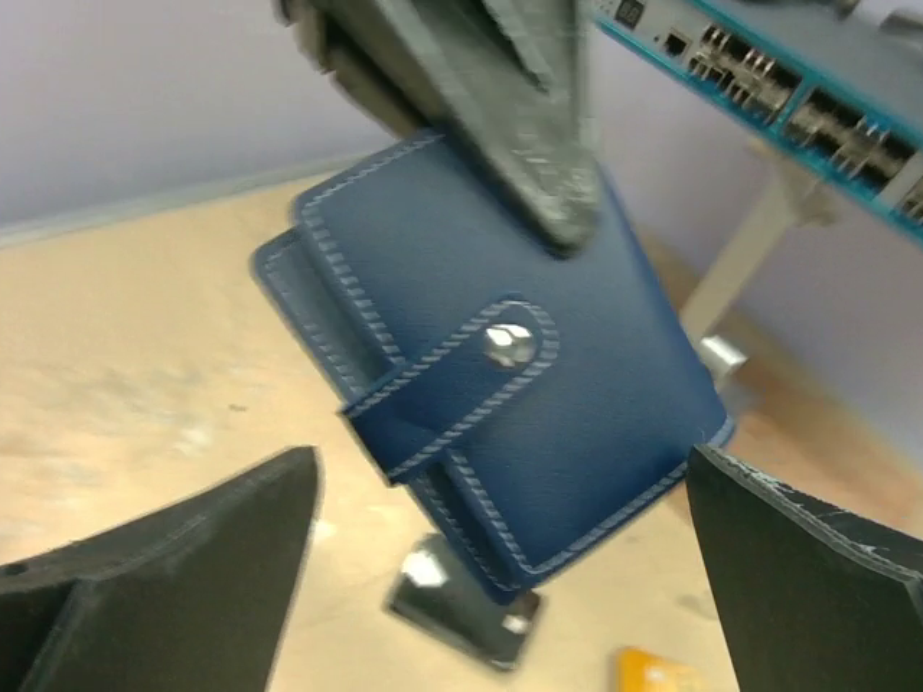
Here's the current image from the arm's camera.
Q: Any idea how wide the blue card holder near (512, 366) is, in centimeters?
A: 7.7 centimeters
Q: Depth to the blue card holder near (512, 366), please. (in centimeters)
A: 13.6 centimeters
